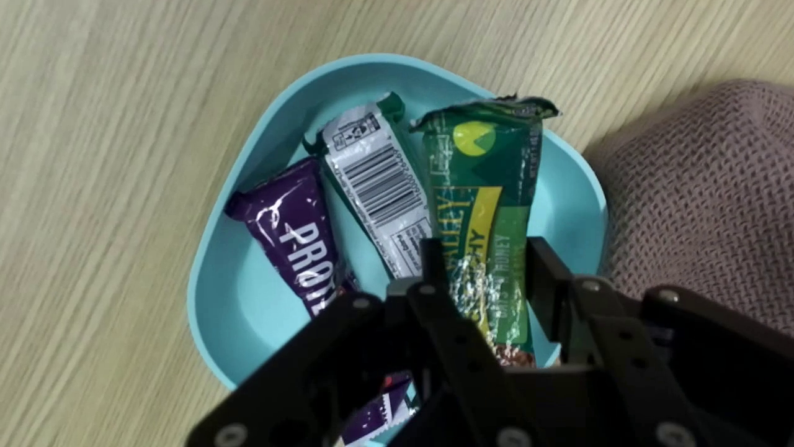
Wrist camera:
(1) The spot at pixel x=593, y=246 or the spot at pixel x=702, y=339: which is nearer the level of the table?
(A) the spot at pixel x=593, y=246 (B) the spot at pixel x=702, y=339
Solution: (A) the spot at pixel x=593, y=246
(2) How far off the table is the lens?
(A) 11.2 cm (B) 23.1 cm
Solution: (B) 23.1 cm
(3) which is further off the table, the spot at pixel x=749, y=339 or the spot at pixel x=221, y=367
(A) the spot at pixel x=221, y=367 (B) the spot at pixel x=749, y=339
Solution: (B) the spot at pixel x=749, y=339
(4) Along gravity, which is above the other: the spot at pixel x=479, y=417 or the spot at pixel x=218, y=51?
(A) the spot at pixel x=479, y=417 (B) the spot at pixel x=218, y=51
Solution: (A) the spot at pixel x=479, y=417
